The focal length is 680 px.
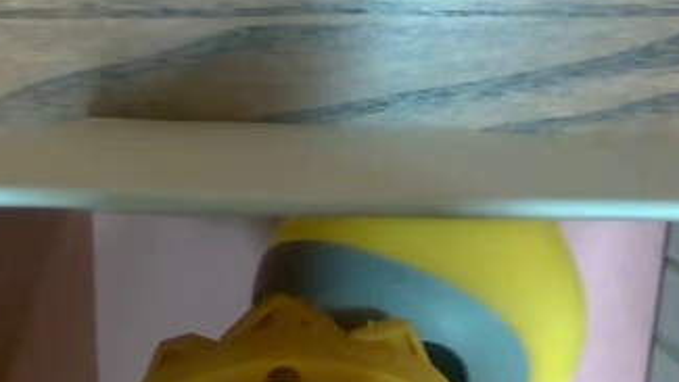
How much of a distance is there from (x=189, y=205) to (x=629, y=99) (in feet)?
0.39

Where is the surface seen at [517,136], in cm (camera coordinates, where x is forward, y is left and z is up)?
(15.1, -3.8, 1.2)

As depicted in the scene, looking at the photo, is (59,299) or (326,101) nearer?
(59,299)

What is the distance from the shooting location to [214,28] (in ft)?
0.48

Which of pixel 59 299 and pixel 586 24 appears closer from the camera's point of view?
pixel 59 299

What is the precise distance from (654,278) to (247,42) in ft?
0.35

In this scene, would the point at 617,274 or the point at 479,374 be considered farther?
the point at 617,274

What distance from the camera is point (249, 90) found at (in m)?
0.15

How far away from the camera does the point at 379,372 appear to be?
7.9cm

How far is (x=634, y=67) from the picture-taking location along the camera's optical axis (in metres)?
0.15

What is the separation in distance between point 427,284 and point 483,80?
5.7cm

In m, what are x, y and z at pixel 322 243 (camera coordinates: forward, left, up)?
(0.115, 0.003, -0.009)

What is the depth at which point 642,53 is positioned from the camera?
15.1 cm

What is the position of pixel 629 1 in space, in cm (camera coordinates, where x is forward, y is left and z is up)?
(15.0, -6.1, 4.0)

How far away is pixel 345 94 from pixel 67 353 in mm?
80

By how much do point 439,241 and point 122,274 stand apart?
77 millimetres

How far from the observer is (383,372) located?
0.261 ft

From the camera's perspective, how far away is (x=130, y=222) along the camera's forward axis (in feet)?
0.49

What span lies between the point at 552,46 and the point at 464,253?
60mm

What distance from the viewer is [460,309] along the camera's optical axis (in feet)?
0.38

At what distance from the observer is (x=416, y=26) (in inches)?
5.83
